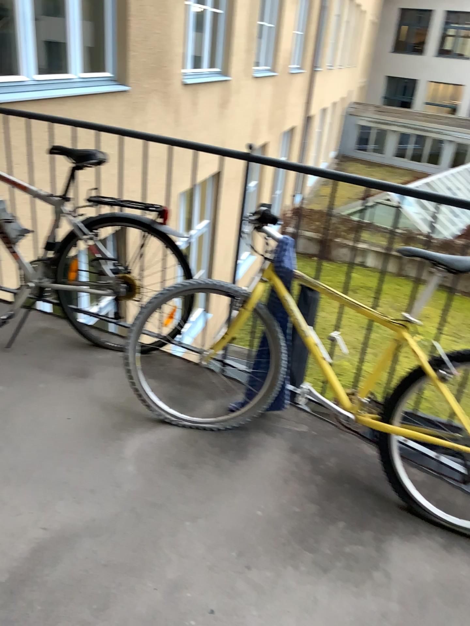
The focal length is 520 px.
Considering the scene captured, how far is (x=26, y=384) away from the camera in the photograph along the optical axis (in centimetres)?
224

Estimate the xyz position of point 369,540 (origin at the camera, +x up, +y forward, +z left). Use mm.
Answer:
(-757, 1679, -438)

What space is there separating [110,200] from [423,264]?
1.42 metres

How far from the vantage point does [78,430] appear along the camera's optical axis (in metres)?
2.02

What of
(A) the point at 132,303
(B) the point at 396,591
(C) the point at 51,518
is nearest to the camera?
(B) the point at 396,591

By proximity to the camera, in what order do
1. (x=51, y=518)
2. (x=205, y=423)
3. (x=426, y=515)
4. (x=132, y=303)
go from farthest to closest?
(x=132, y=303) → (x=205, y=423) → (x=426, y=515) → (x=51, y=518)

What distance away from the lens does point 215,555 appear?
1.59m

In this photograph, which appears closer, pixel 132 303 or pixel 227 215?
pixel 227 215

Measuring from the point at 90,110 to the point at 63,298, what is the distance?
2652 millimetres

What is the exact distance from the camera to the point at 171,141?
2207 mm

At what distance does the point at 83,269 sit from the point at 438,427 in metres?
1.69

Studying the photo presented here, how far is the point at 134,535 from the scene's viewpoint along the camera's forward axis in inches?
63.8

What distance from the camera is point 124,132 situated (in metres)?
2.29

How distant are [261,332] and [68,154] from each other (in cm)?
114

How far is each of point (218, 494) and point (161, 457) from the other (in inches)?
10.5

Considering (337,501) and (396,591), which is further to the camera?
(337,501)

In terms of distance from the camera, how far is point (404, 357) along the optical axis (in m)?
1.80

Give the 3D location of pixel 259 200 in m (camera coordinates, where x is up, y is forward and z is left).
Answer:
(0.43, 2.10, -0.10)

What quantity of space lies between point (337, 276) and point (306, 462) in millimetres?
717

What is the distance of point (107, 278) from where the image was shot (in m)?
2.45

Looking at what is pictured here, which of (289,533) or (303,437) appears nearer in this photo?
(289,533)

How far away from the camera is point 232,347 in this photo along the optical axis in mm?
2070

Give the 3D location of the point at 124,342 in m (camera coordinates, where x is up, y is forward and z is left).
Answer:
(-0.15, 2.11, 0.44)
